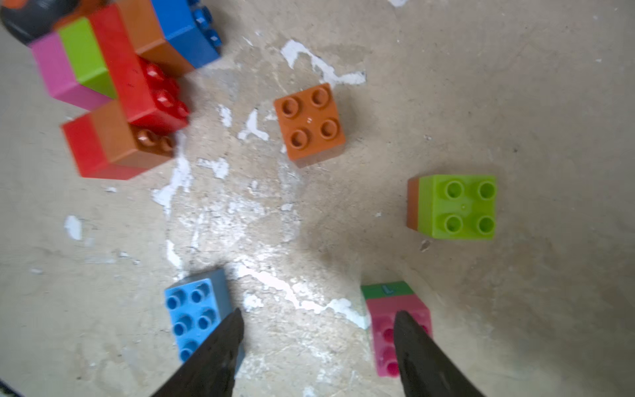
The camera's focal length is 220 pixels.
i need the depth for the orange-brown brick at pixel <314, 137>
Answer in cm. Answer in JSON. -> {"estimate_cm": 11.8}
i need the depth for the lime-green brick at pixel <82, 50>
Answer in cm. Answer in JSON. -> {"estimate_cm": 12.9}
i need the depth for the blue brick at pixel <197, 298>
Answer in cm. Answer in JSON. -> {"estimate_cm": 14.3}
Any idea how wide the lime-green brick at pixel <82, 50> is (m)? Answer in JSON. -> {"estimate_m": 0.019}
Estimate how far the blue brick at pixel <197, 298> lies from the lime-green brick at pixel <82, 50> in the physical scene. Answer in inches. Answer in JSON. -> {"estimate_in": 6.0}
